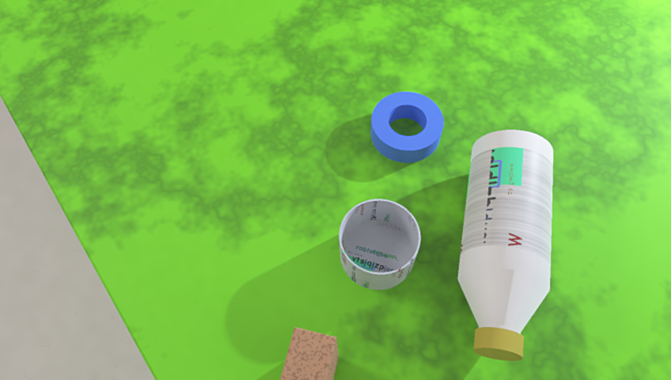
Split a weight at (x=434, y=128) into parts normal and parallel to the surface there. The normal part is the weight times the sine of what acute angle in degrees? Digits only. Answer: 90
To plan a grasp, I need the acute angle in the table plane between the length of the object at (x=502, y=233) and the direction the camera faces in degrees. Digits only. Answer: 15
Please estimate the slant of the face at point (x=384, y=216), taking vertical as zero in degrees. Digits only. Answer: 1
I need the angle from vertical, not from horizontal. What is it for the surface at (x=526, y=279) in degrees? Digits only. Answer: 57
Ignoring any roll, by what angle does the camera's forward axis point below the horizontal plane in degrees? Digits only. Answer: 62
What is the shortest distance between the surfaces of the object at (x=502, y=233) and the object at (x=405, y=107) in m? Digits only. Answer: 0.03
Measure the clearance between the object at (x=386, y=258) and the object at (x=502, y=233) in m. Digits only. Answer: 0.03
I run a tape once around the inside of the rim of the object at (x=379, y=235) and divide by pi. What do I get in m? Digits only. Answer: 0.05
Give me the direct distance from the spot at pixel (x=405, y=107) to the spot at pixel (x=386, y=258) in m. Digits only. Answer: 0.13
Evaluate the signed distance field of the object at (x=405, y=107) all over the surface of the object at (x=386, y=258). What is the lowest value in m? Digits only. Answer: 0.06
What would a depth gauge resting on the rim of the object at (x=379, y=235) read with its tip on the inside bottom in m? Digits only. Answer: 0.03
